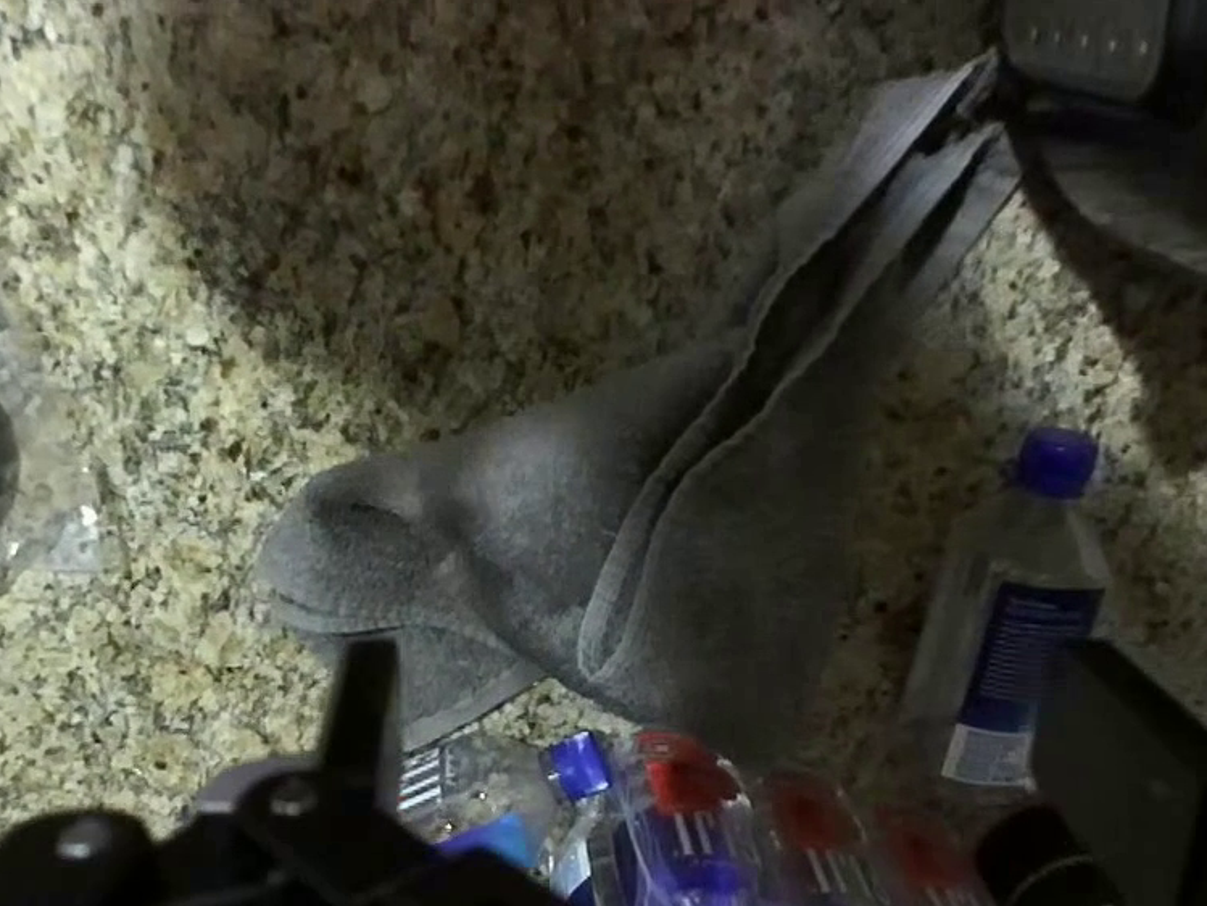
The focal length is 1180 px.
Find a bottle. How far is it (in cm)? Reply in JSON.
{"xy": [1025, 568], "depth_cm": 51.0}
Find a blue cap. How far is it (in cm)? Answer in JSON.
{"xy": [1054, 463], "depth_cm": 50.3}
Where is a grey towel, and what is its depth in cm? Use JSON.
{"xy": [597, 544], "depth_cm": 47.2}
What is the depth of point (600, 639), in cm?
47.0
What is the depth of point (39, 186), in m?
0.472
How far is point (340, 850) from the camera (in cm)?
10.9
